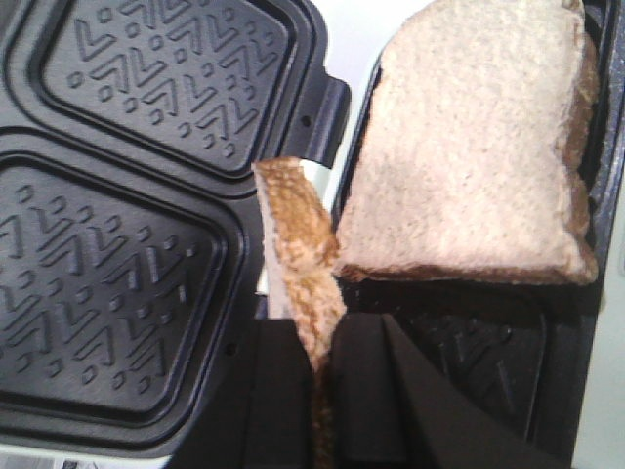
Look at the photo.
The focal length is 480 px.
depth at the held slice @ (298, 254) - 131 mm.
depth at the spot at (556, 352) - 151 mm.
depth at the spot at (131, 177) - 228 mm.
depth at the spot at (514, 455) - 73 mm.
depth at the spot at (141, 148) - 231 mm.
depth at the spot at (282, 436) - 83 mm.
